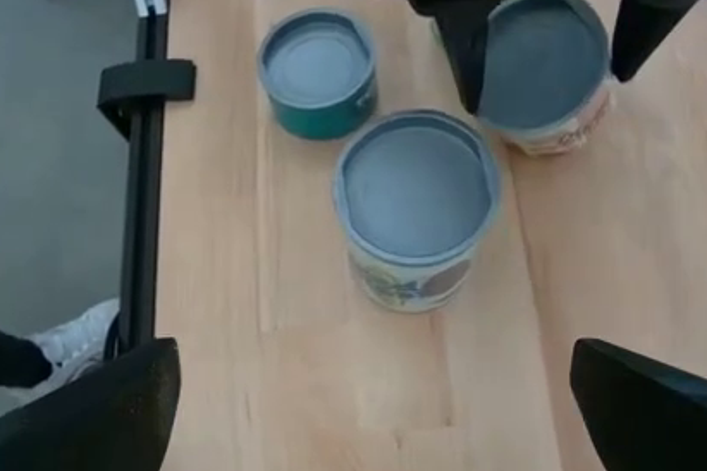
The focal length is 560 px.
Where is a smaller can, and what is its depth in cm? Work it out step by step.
Pixel: (319, 59)
Edge pixels: (317, 9), (317, 138)
Size in the image = 138 - 9 = 129 px
Physical size: about 7.1 cm
Depth = focal length * physical size / size in the image = 560 * 7.1 / 129 = 30.8 cm
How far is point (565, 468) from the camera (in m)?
0.252
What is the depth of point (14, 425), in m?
0.070
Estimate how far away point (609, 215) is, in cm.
28.7
